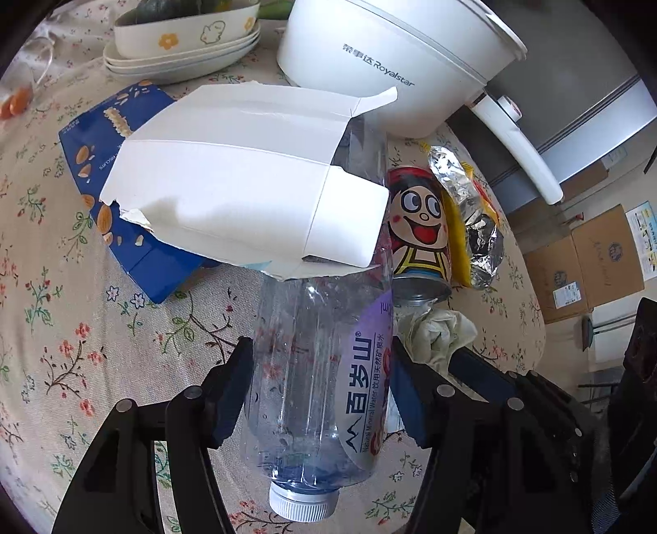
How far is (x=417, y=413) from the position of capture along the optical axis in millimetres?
69

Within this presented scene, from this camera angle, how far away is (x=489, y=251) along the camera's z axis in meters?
0.148

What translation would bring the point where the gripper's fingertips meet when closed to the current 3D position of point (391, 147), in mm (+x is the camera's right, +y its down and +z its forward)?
(73, -167, 97)

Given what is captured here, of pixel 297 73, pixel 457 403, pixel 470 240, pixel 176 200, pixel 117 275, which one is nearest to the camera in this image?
pixel 457 403

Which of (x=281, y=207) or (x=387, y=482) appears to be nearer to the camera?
(x=281, y=207)

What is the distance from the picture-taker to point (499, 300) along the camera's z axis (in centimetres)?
22.4

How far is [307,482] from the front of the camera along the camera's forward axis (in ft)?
0.213

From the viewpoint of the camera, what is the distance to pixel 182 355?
4.39 inches

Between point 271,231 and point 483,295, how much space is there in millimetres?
225

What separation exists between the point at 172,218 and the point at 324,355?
0.078 meters

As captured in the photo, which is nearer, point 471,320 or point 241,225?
point 241,225

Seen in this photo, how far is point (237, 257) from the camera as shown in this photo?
0.083 m

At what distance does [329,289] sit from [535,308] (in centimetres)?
34.9

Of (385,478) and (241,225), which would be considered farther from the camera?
(385,478)

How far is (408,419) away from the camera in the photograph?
7.4 cm

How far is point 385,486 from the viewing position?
12.4 cm

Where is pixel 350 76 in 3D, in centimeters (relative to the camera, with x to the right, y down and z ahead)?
(2.4, -16.7, 16.0)

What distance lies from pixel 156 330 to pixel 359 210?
0.115 metres

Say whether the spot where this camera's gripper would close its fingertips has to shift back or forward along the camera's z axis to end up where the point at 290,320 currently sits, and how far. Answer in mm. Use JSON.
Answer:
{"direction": "back", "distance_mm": 40}

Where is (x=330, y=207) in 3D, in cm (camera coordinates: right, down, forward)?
(0.3, -2.3, 8.1)

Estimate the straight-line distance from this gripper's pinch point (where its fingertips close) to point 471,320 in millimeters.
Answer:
151

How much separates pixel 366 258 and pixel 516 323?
26.9cm

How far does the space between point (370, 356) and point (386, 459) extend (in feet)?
0.353

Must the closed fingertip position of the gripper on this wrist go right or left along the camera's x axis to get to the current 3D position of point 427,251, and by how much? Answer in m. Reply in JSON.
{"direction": "right", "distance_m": 0.058}

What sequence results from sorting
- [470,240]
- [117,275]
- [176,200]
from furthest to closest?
[470,240], [117,275], [176,200]

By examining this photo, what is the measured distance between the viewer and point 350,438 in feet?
0.233

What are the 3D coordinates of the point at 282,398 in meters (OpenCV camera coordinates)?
(-0.013, 0.041, 0.078)
